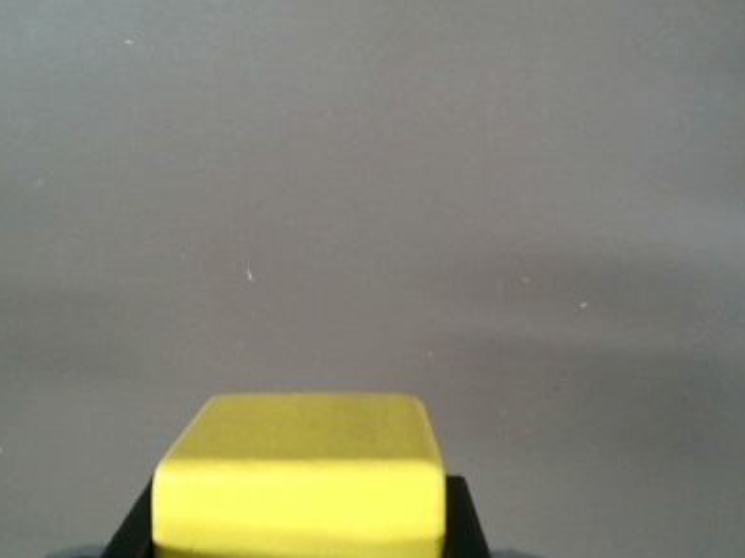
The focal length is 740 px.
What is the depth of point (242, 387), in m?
0.43
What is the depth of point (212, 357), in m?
0.43
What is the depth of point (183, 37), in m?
0.40
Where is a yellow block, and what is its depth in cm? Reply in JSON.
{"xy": [302, 515], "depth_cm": 12.6}
